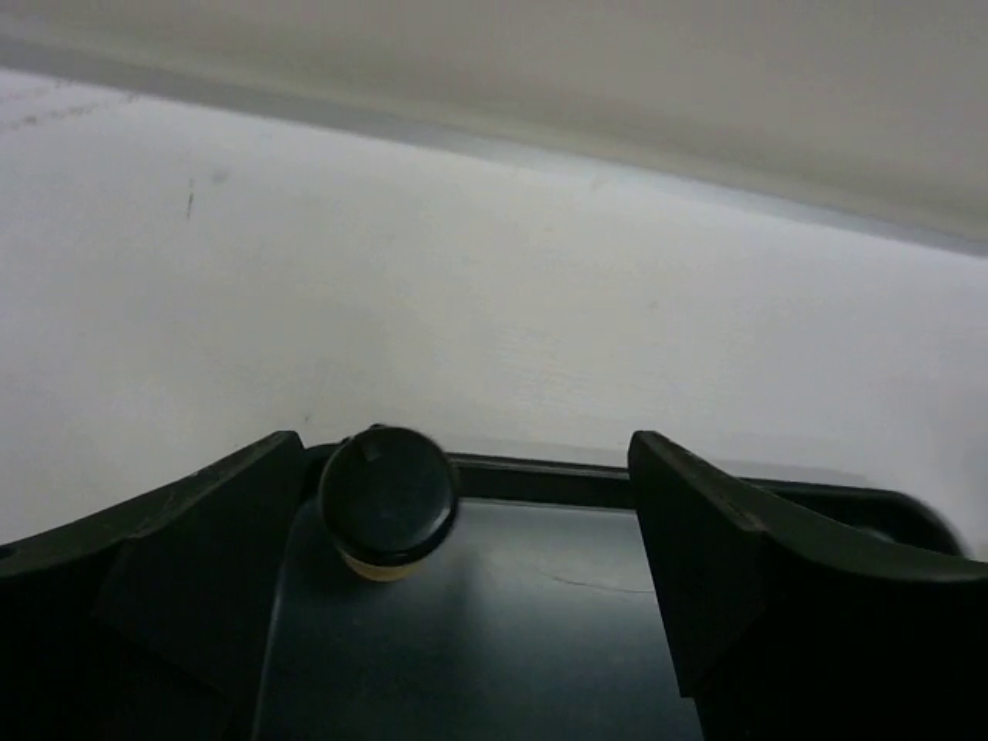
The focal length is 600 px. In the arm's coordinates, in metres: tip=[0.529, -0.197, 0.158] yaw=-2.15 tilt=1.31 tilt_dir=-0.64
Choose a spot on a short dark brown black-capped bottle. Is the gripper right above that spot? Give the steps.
Short dark brown black-capped bottle: at (389, 485)
Where the gripper would land: (443, 480)
Error right in the image ≈ -0.016 m
Error up in the image ≈ -0.002 m
Image right, in the arm's axes = (cos(yaw), sin(yaw)) = (cos(-2.15), sin(-2.15)) = (-0.547, -0.837)
Image up, in the arm's axes = (-sin(yaw), cos(yaw)) = (0.837, -0.547)
Move = error right × image right + error up × image up = -0.016 × (-0.547, -0.837) + (-0.002) × (0.837, -0.547) = (0.007, 0.014) m
Target = tip + move = (0.529, -0.197) + (0.007, 0.014) = (0.536, -0.183) m
Length of the move = √(0.007² + 0.014²) = 0.016 m
Lined up (within 0.02 m)? 0.016 < 0.02, so yes
